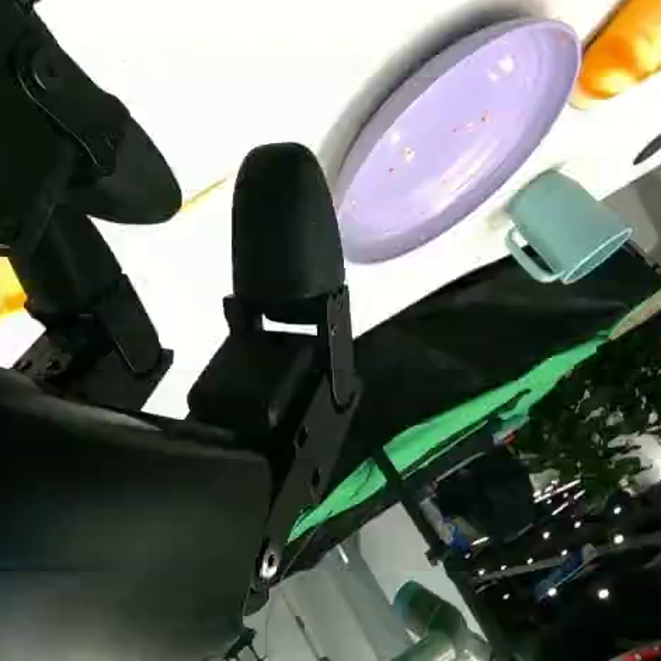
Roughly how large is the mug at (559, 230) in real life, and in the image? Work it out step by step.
True size ≈ 11.5 cm
Edge pixels: (519, 191), (596, 267)
Size in pixels = √((596 - 519)² + (267 - 191)²) = 108 px
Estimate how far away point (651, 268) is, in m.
1.090
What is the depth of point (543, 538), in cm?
458.4
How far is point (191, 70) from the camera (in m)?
0.225
